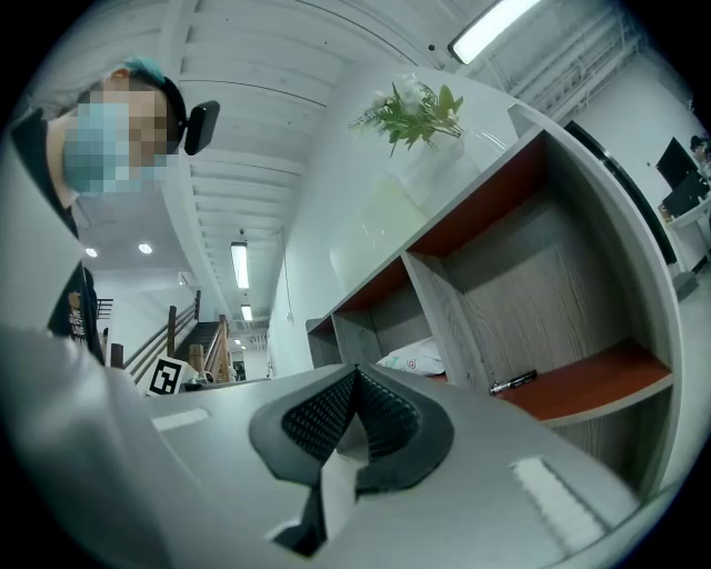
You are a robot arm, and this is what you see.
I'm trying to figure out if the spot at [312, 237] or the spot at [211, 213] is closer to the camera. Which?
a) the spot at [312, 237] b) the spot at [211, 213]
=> a
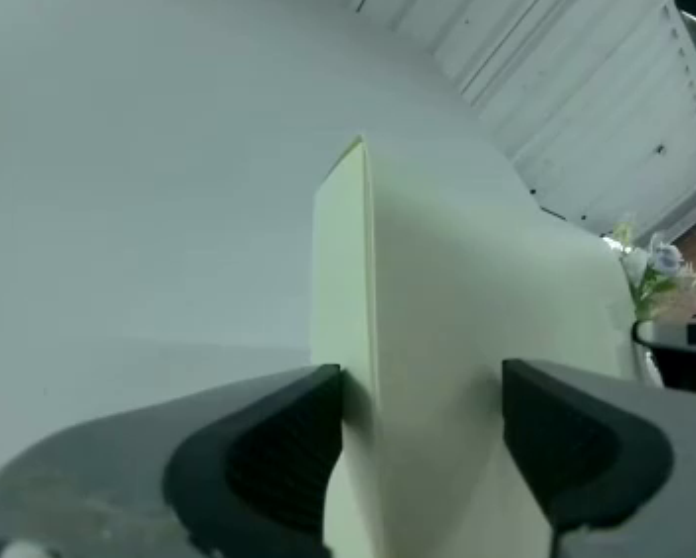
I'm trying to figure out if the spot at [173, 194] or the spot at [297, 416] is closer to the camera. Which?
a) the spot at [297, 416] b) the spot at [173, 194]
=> a
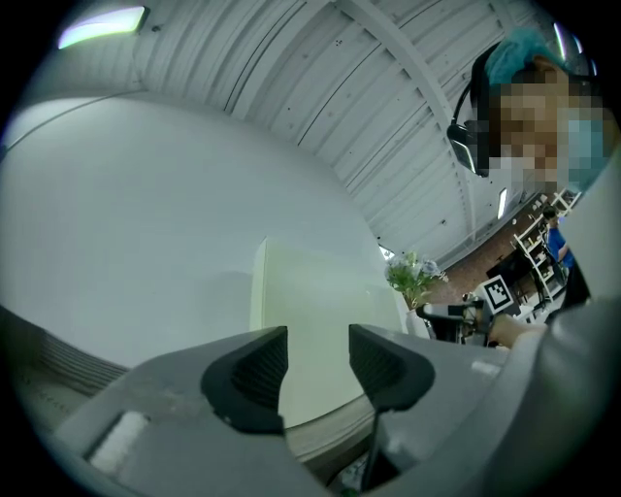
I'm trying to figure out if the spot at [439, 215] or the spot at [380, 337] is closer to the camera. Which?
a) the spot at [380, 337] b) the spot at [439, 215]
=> a
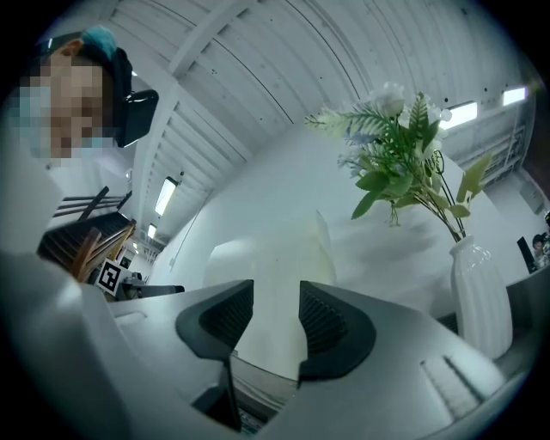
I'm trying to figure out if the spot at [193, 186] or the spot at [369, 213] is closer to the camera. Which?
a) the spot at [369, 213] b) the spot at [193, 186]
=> a
